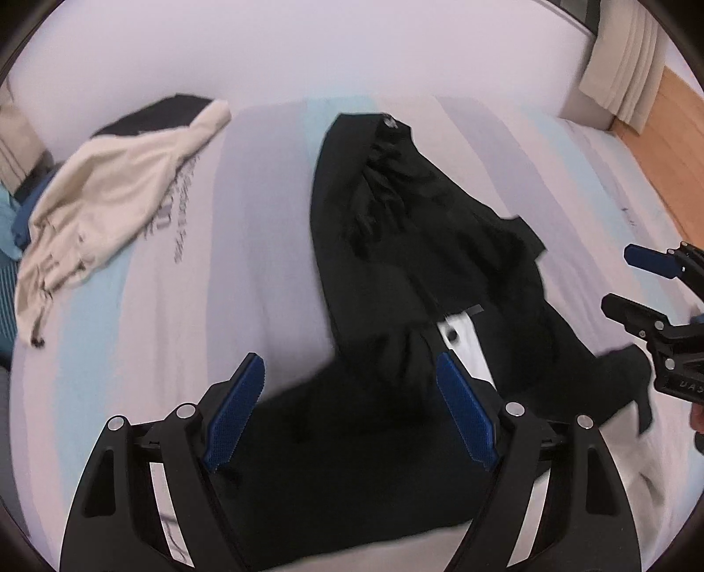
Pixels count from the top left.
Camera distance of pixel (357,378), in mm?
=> 203 millimetres
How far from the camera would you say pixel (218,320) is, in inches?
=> 10.5 inches
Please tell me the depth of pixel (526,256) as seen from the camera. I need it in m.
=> 0.217 metres
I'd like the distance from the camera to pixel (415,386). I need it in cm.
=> 18.3 centimetres
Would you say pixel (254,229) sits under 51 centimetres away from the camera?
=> yes
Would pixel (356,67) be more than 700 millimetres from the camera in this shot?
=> no
